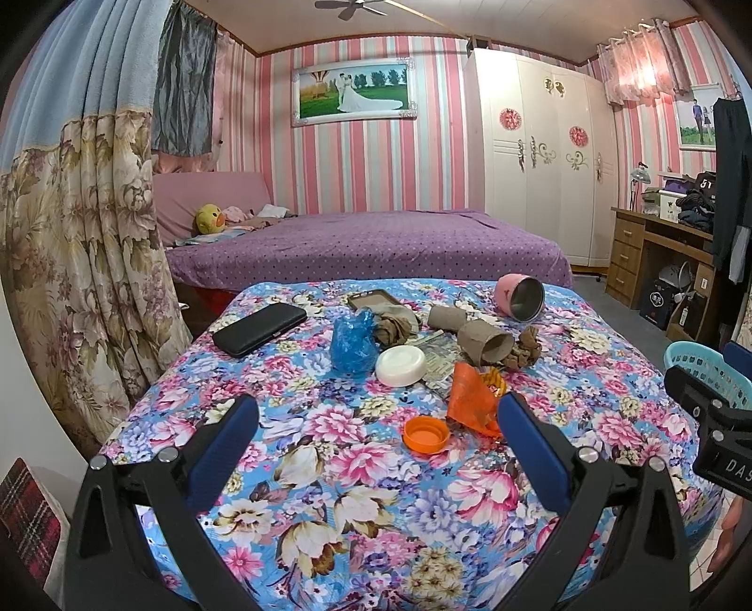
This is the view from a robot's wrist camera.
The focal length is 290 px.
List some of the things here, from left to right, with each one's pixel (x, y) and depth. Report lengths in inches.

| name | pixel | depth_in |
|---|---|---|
| yellow plush duck | [209, 219] | 66.3 |
| black wallet | [240, 337] | 15.6 |
| blue plastic bag | [353, 349] | 12.2 |
| white round container | [397, 366] | 12.6 |
| orange plastic lid | [425, 434] | 9.7 |
| cardboard tube | [442, 317] | 16.8 |
| orange plastic bag | [472, 404] | 9.9 |
| cardboard tube | [484, 343] | 11.8 |
| pink metal cup | [520, 297] | 18.5 |
| crumpled brown paper | [526, 351] | 12.2 |
| white wardrobe | [542, 144] | 78.4 |

